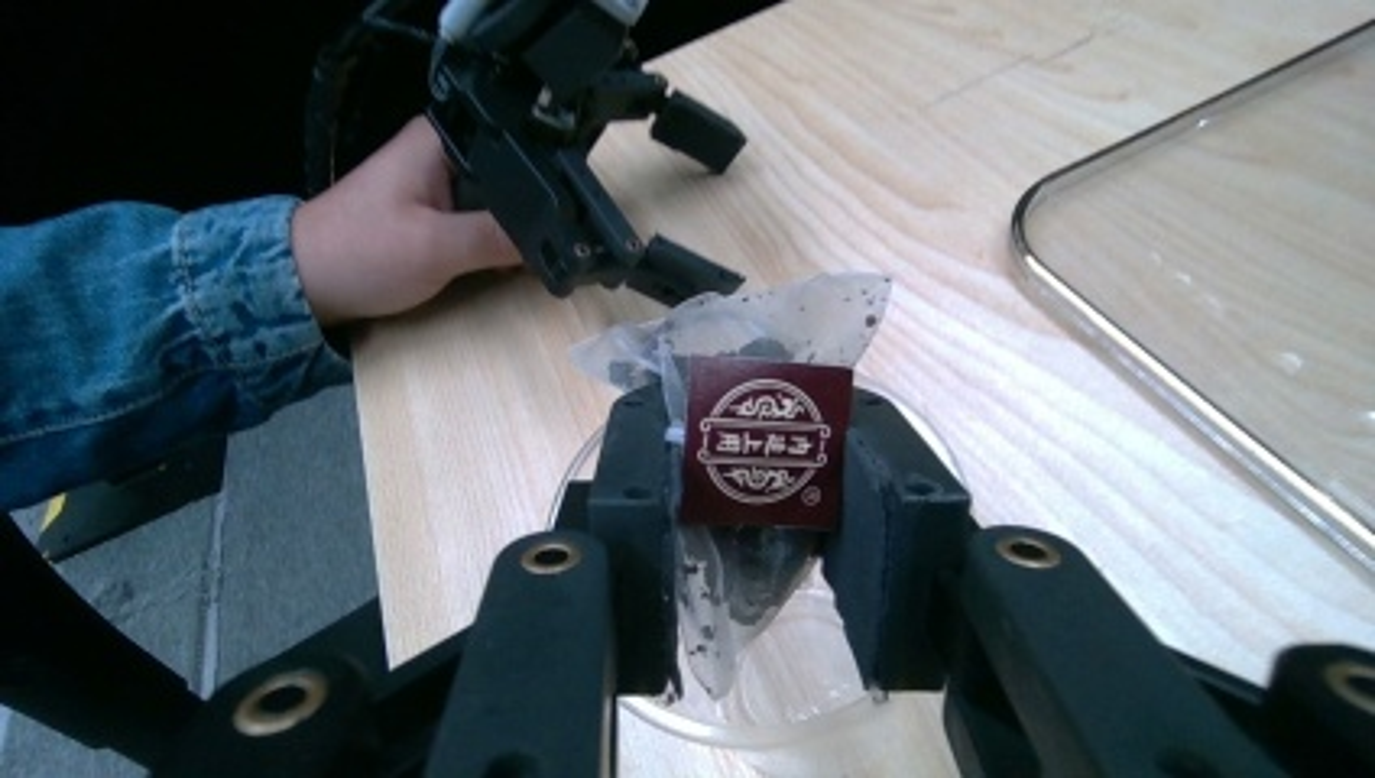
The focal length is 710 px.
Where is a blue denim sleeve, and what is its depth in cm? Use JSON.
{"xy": [154, 319], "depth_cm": 26.2}
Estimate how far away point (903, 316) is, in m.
0.259
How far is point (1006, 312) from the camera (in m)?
0.248
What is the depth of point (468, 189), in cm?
28.0
